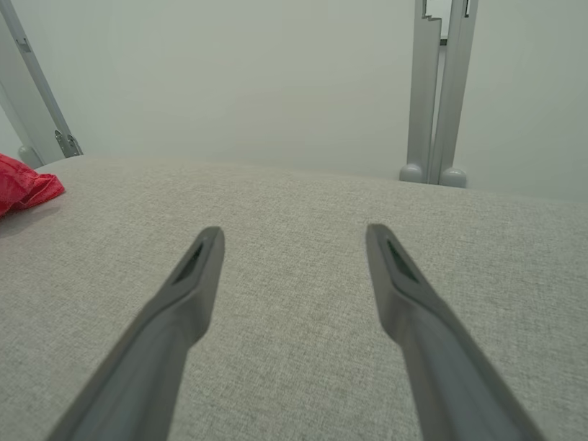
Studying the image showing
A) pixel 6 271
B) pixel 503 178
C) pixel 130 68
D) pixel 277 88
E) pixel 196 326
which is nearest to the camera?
pixel 196 326

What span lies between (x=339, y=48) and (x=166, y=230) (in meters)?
0.422

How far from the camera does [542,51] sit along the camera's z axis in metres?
0.449

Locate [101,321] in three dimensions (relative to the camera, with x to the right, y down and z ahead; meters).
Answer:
(-0.123, 0.065, 0.225)

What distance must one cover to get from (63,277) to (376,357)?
234 millimetres

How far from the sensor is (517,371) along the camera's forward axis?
0.172m

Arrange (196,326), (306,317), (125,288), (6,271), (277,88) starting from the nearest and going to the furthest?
(196,326)
(306,317)
(125,288)
(6,271)
(277,88)

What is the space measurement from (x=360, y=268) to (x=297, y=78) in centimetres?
47.2

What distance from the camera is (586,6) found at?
40.6 cm

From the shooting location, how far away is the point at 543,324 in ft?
0.624

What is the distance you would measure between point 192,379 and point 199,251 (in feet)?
0.383

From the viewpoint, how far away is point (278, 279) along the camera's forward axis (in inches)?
9.32

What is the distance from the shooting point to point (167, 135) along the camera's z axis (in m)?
0.839

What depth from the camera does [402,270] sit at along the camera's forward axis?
91 millimetres

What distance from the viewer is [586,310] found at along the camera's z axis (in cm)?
19.5

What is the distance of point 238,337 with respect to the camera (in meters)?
0.203

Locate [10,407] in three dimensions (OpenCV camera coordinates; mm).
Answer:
(-153, 101, 186)

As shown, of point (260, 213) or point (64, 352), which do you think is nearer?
point (64, 352)

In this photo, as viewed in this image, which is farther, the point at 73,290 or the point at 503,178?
the point at 503,178

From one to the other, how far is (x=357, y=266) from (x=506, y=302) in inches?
3.40

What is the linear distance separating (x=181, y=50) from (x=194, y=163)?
38.3 cm

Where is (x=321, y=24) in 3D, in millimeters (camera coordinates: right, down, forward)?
(44, -308, 547)

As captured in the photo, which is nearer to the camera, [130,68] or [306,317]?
[306,317]
